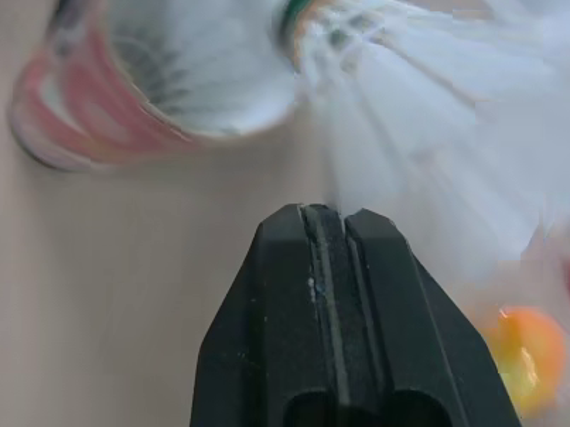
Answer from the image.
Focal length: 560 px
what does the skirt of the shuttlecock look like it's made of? white feathers
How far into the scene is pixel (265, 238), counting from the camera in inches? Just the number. 3.0
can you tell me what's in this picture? a blurry close-up of a black gripper over a pale surface, with a white shuttlecock, an open red and white cylindrical container, and a shiny orange and yellow object nearby.
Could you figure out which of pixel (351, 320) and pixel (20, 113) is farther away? pixel (20, 113)
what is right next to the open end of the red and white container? a white shuttlecock is right next to its open end.
